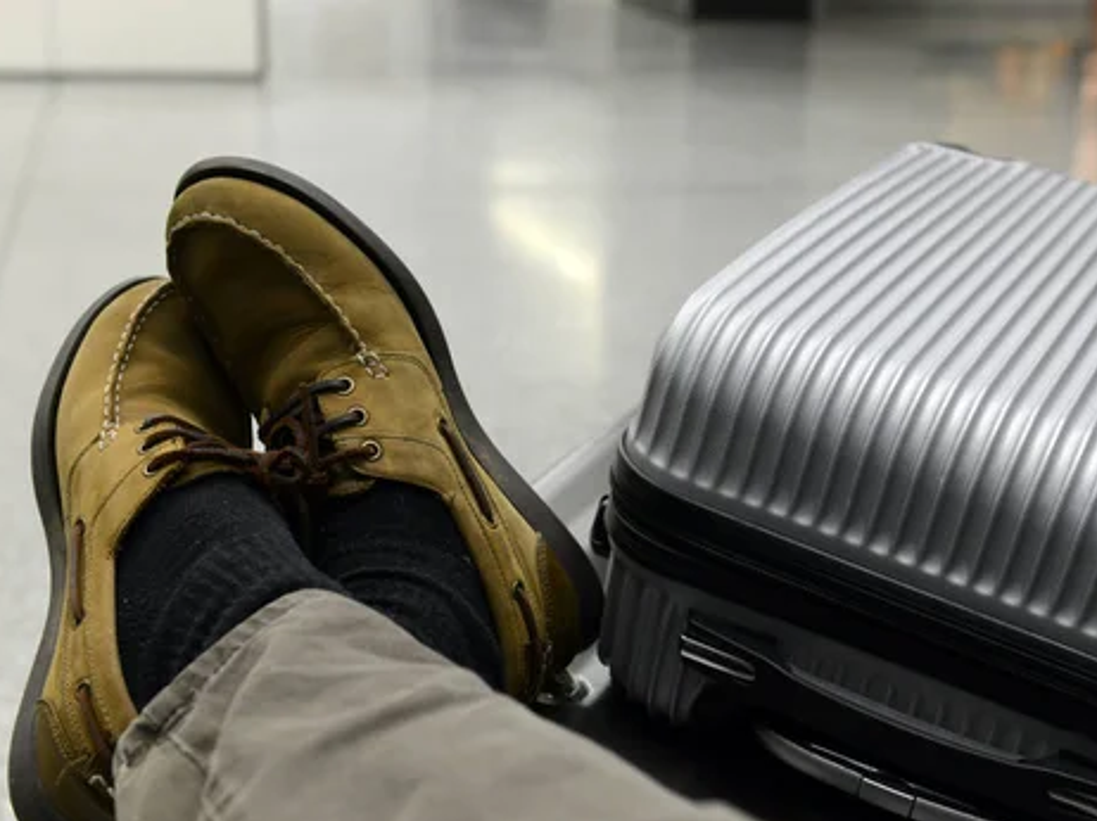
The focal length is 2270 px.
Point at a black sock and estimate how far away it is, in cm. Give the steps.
Pixel: (200, 575)
Edges: (122, 672), (269, 499)
Size in the image = √((269 - 122)² + (672 - 499)²) = 227 px
Real size ≈ 10.3 cm
Depth = focal length · real size / size in the image = 2270 · 10.3 / 227 = 103.0 cm
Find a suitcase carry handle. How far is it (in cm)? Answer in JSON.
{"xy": [910, 741], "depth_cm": 97.8}
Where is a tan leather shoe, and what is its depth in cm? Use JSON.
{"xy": [89, 504], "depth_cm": 108.5}
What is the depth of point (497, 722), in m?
0.85
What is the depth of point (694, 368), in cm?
98.2
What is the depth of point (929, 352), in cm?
97.6
